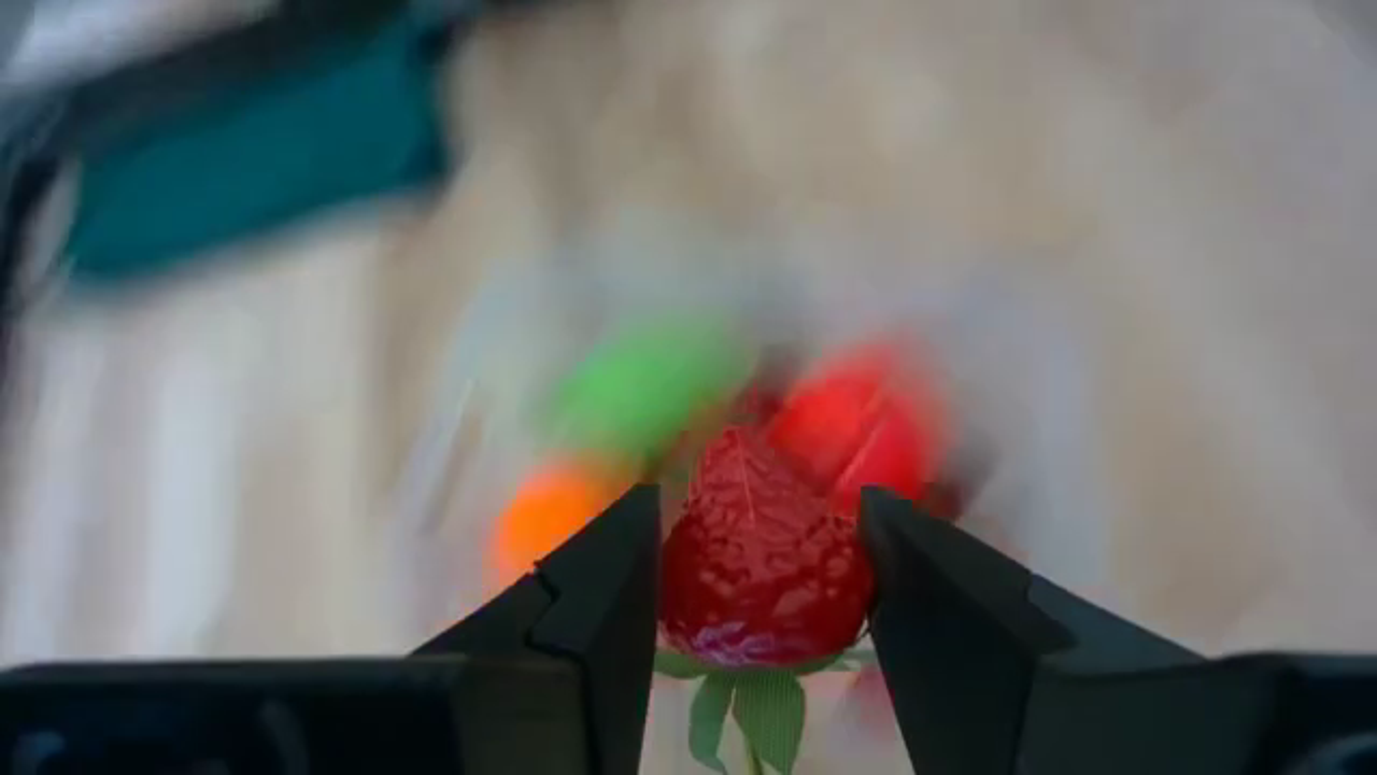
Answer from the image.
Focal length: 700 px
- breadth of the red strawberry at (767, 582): 2.8 cm.
